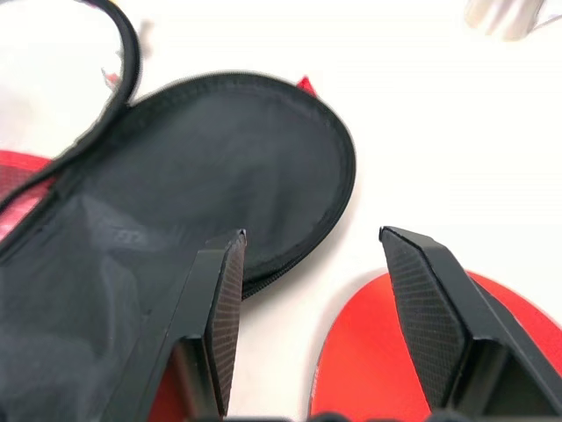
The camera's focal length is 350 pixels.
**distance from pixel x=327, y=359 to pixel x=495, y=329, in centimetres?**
Close to 12.9 centimetres.

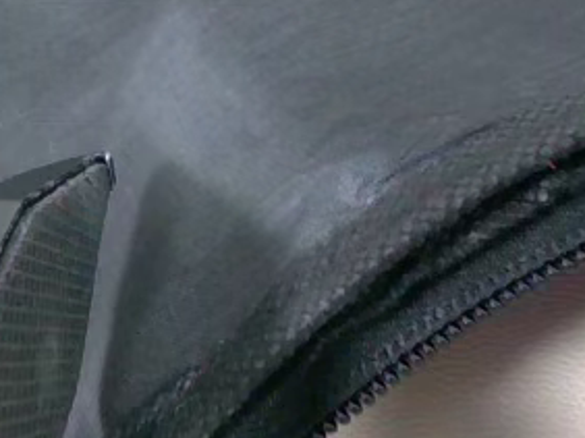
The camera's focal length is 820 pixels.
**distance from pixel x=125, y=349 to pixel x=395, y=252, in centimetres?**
Close to 4.0 centimetres.

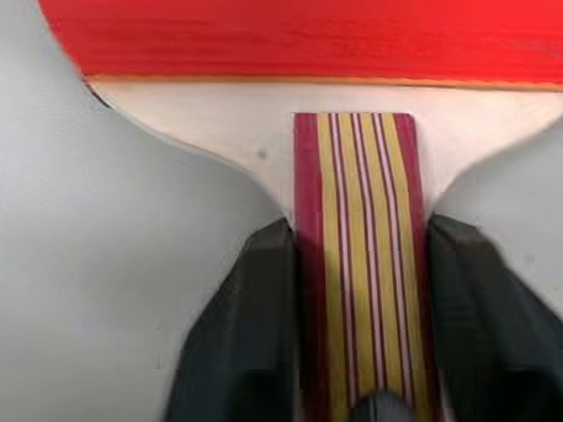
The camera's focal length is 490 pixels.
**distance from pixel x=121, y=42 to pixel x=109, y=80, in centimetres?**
Close to 0.8 centimetres.

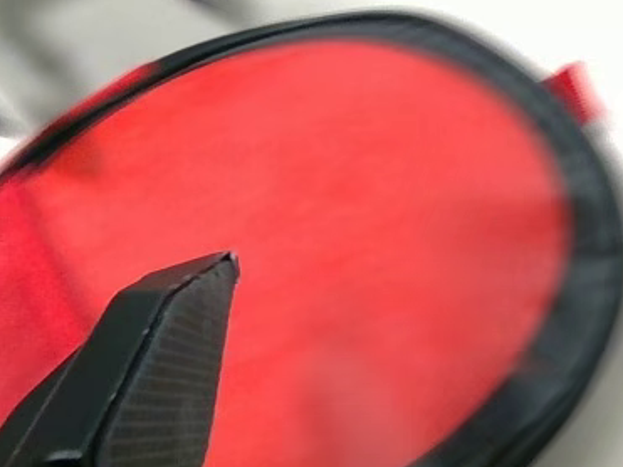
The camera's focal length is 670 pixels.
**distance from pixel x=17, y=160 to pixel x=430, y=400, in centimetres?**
Close to 15.1 centimetres.

